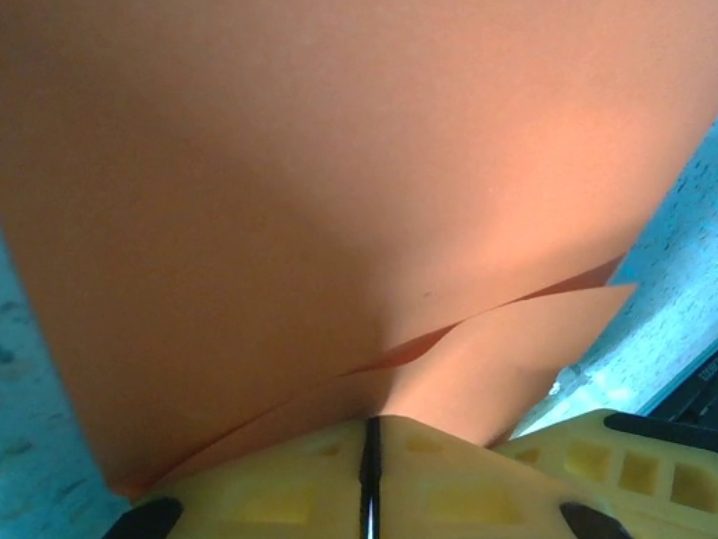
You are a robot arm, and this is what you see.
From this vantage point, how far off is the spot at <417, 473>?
The spot at <417, 473> lies at roughly 7.1 centimetres from the camera.

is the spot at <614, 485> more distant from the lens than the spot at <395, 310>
yes

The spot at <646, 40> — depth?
The z-distance from the camera to the spot at <646, 40> is 7.4 centimetres.

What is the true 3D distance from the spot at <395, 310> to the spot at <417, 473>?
A straight line from the spot at <395, 310> to the spot at <417, 473> would be 2.2 centimetres long.

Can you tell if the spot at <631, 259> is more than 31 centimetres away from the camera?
no

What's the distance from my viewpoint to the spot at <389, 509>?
The depth of the spot at <389, 509> is 6.3 centimetres.

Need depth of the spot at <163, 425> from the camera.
Looking through the camera, the spot at <163, 425> is about 6.2 centimetres away.

